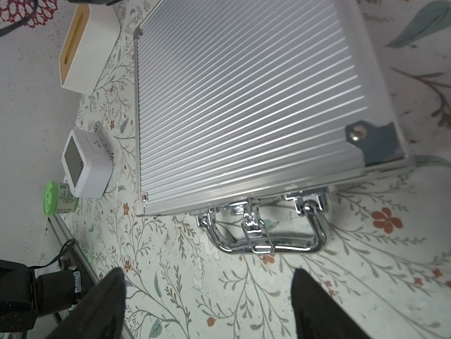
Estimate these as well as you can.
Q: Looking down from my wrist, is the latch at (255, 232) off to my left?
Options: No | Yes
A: No
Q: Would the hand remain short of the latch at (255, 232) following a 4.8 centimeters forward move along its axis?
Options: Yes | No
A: Yes
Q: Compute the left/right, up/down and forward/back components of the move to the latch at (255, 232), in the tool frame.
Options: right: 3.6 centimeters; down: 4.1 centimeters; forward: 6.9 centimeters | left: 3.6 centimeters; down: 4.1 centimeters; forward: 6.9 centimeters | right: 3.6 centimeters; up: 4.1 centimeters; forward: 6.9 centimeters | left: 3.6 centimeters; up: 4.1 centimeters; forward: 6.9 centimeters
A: right: 3.6 centimeters; down: 4.1 centimeters; forward: 6.9 centimeters
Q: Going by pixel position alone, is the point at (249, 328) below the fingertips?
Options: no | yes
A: yes
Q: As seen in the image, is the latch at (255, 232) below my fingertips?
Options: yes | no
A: no
